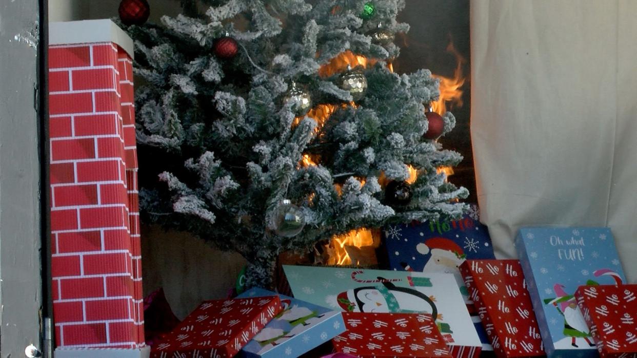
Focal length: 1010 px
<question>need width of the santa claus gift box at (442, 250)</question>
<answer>0.22 meters</answer>
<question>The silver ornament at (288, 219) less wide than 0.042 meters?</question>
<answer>nope</answer>
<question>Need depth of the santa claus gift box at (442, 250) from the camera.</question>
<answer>2.90 meters</answer>
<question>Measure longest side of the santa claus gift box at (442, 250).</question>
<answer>0.45 meters</answer>
